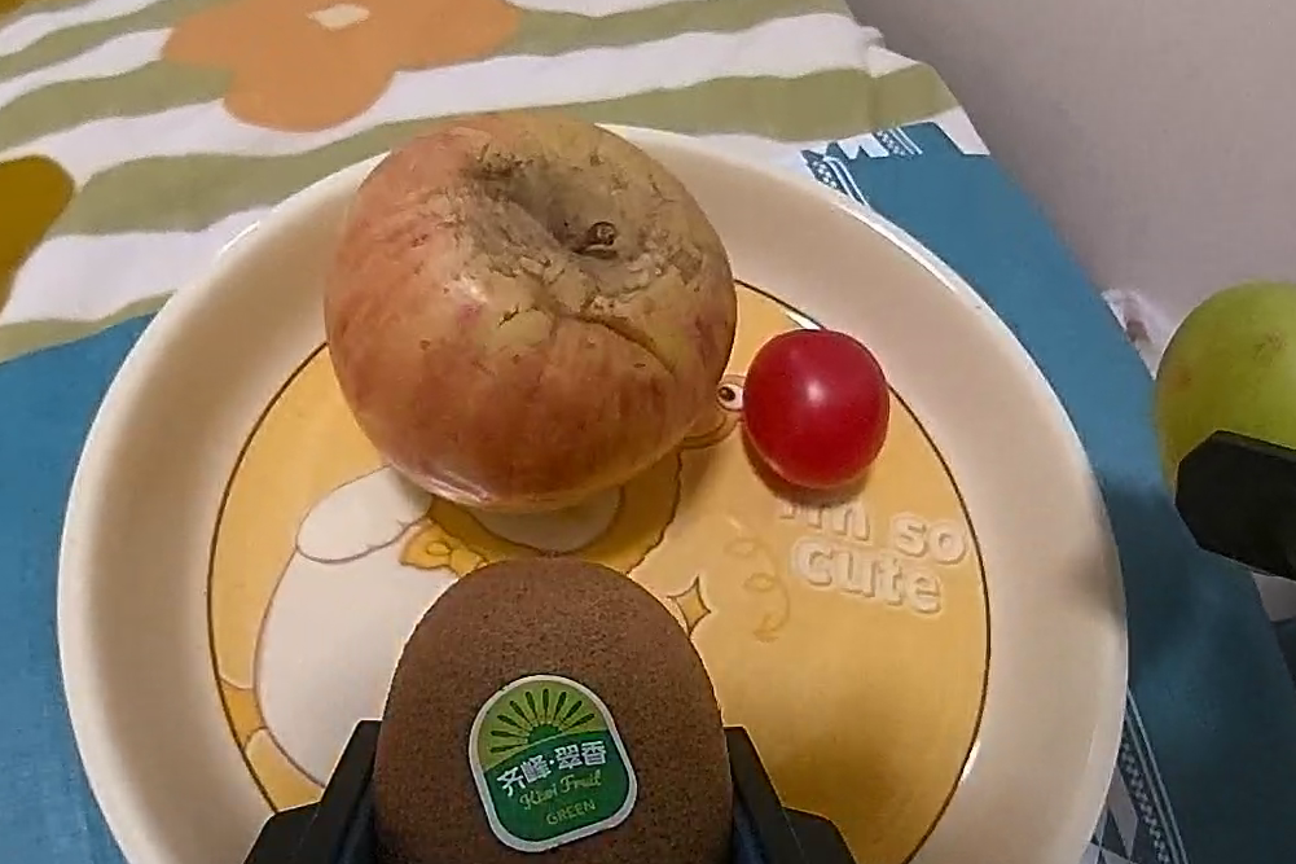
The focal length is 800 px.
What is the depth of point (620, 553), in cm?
15.7
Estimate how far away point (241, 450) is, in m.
0.16
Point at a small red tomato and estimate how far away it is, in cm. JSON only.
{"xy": [816, 409], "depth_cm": 14.8}
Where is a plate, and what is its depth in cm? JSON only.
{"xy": [1053, 474], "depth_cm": 14.7}
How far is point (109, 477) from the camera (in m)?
0.12
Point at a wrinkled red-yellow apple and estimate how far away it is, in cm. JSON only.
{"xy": [531, 306], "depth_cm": 10.5}
